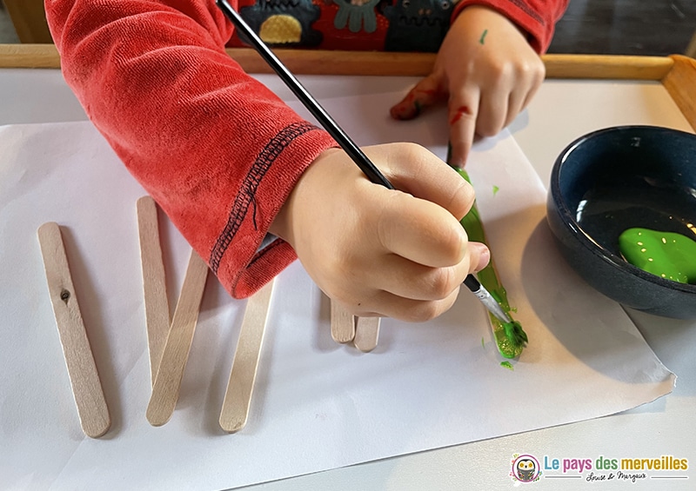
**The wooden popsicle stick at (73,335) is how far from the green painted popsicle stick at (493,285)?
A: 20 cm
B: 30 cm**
A

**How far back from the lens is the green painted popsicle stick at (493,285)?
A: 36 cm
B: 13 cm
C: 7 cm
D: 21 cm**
A

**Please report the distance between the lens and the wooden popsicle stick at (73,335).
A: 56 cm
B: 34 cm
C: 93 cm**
B

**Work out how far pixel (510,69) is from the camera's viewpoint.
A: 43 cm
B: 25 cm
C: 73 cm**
A

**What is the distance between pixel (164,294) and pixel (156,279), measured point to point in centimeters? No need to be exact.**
1 cm

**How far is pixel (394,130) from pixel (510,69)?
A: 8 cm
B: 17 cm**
A

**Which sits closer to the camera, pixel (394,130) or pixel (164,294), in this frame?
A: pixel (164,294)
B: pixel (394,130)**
A

